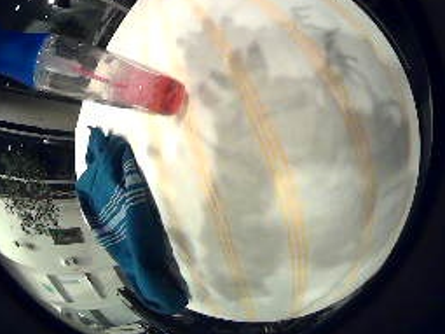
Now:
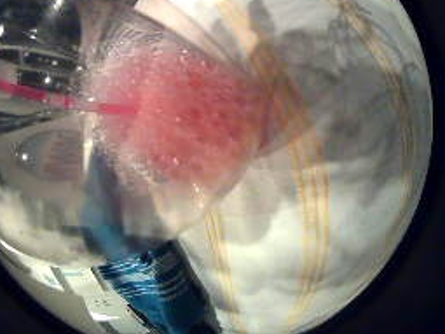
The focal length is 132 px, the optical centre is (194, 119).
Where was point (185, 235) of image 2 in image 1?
[145, 159]
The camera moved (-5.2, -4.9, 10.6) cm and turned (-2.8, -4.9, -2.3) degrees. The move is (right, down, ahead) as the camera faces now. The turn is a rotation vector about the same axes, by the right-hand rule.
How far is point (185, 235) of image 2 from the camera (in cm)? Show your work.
Match in image 1: (145, 159)
Lens distortion: too large to triangulate
Depth by eye ≈ 8.7 cm
